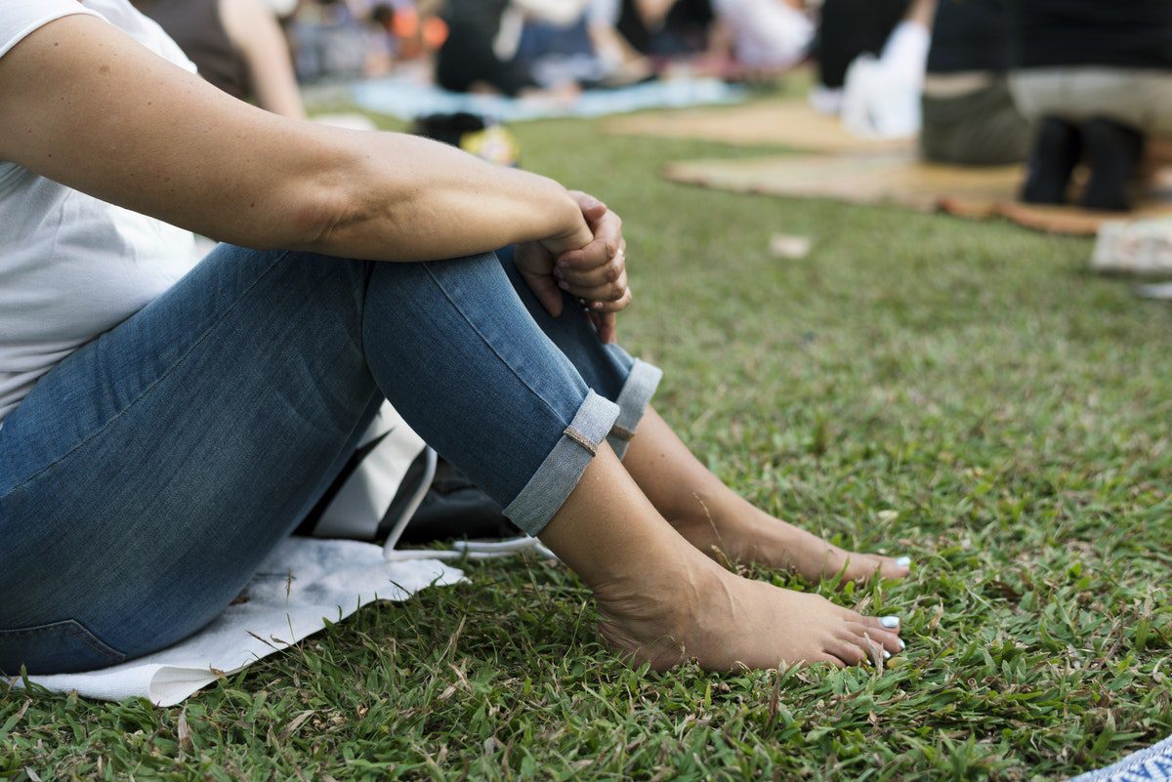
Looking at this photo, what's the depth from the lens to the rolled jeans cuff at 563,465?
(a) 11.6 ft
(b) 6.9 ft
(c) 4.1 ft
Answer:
c
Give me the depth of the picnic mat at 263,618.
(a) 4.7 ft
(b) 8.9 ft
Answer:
a
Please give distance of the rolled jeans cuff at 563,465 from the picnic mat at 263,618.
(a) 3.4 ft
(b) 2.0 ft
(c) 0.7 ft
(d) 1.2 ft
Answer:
d
